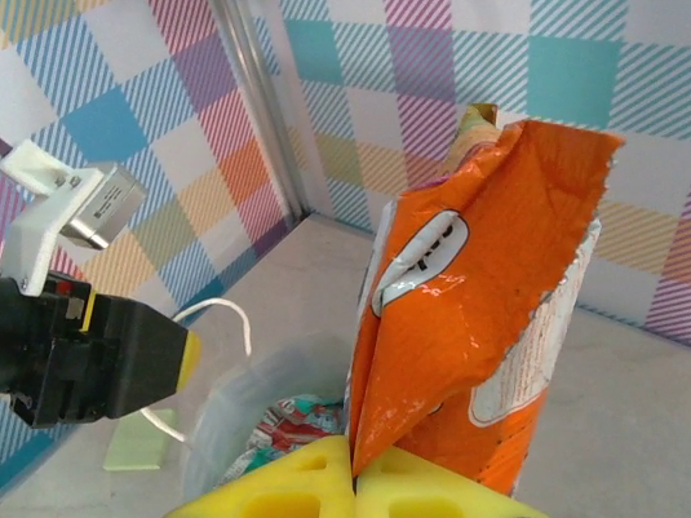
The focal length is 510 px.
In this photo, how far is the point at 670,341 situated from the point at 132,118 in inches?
29.37

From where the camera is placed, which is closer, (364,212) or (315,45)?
(315,45)

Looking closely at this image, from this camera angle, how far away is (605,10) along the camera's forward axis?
46.6 centimetres

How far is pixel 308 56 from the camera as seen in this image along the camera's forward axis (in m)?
0.728

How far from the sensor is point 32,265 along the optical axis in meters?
0.238

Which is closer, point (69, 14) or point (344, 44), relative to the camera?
point (69, 14)

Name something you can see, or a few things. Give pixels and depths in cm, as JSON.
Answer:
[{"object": "large orange-red chip bag", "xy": [481, 287], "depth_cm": 7.6}]

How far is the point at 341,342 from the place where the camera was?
390 mm

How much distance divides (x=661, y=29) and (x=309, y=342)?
40.9 cm

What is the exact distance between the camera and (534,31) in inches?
20.27

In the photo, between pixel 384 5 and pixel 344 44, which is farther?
pixel 344 44

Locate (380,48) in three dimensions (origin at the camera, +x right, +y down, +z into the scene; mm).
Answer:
(44, -263, 642)

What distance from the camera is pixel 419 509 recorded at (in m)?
0.070

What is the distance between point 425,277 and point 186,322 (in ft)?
2.716

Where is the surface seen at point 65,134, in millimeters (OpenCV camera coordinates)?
(-343, -152, 622)

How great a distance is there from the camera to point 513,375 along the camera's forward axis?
0.288ft

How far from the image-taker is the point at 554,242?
7.3cm

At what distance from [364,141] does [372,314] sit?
711 millimetres
